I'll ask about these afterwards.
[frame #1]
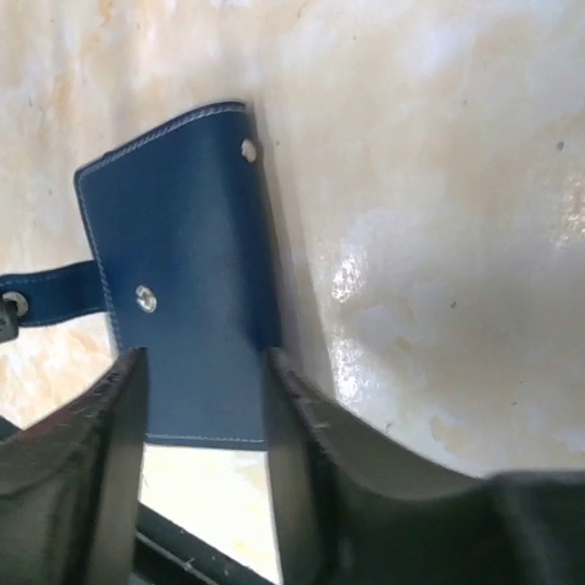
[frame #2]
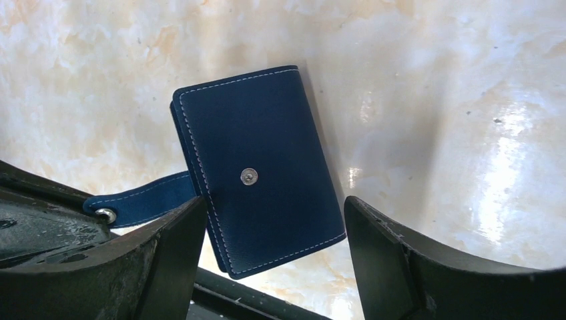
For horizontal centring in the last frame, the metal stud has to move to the right.
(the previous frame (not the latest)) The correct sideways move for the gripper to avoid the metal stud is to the right.
